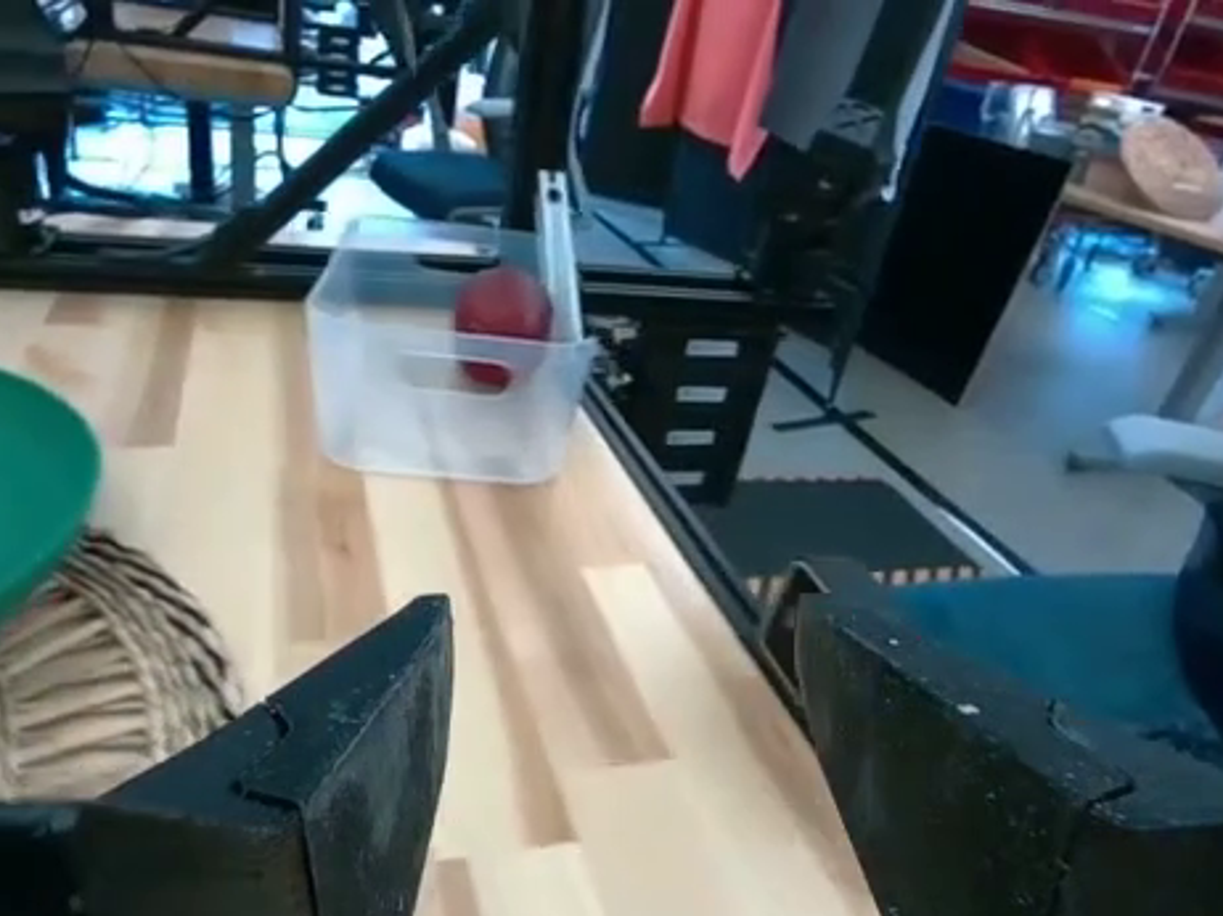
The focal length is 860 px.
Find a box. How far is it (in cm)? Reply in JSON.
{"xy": [414, 419], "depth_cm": 42.1}
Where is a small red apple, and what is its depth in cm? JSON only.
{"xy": [501, 308], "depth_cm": 51.3}
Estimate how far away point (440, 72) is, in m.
0.577
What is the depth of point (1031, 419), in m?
3.093
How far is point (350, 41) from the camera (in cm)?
242.2
